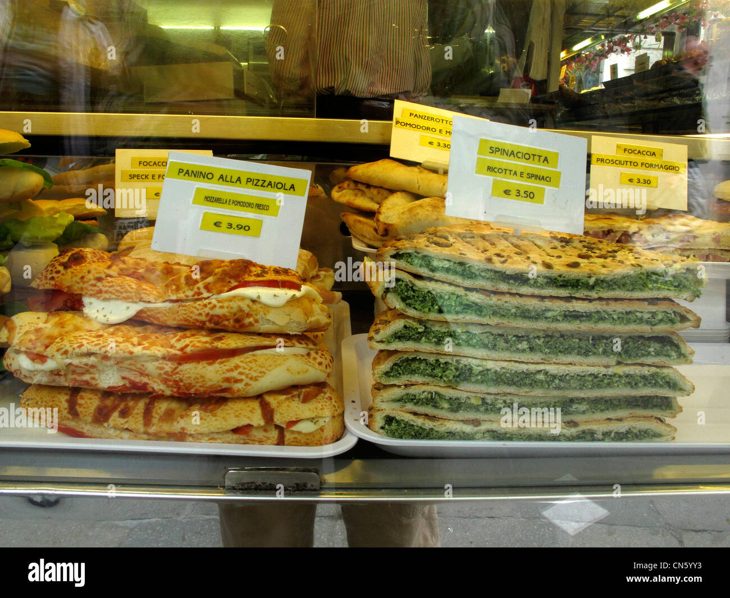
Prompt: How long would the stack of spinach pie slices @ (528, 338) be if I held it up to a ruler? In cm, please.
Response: Around 23.4 cm long.

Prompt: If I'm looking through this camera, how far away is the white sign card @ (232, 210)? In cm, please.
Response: That's 48.7 cm.

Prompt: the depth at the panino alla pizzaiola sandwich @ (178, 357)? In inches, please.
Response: 18.1 in, roughly.

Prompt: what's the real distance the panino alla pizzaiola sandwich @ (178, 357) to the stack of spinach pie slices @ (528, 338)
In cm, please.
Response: Approximately 25.1 cm.

